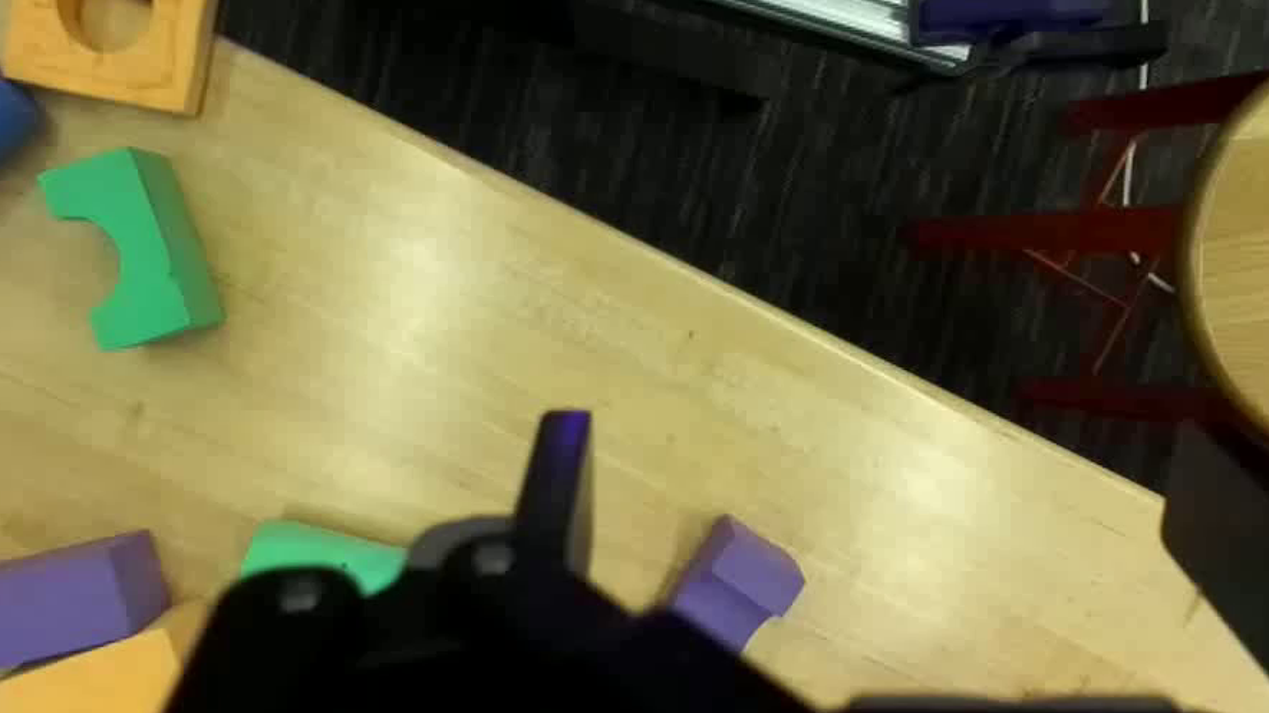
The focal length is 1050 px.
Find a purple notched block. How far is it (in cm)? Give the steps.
Position in the image: (48, 604)
Opposite edges: (34, 556), (59, 654)
Size in pixels = √((59 - 34)² + (654 - 556)²) = 101 px
Actual size ≈ 4.2 cm
Distance = focal length × actual size / size in pixels = 1050 × 4.2 / 101 = 43.7 cm
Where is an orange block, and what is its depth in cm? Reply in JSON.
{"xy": [79, 702], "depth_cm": 43.7}
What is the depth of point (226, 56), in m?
0.45
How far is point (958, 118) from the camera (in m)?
1.52
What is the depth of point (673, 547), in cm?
47.9
